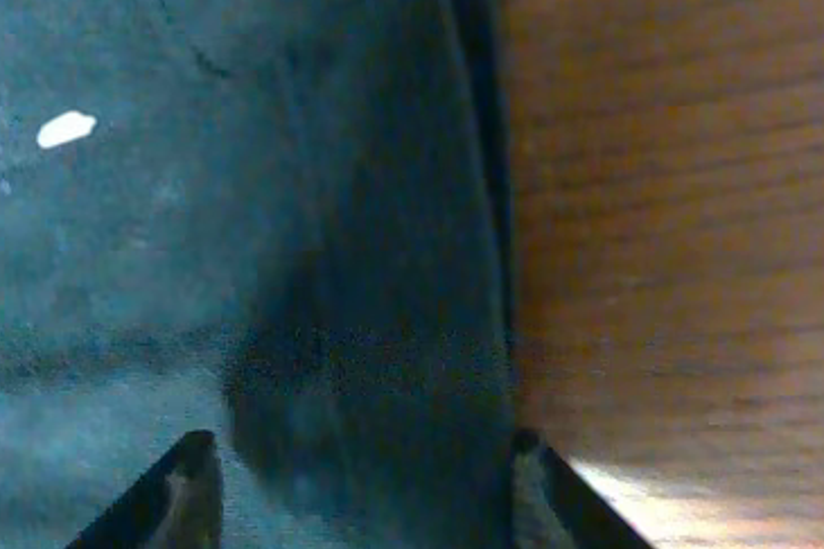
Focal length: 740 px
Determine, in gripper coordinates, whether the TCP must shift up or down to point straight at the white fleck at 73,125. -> up
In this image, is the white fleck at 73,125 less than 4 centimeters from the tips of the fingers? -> no
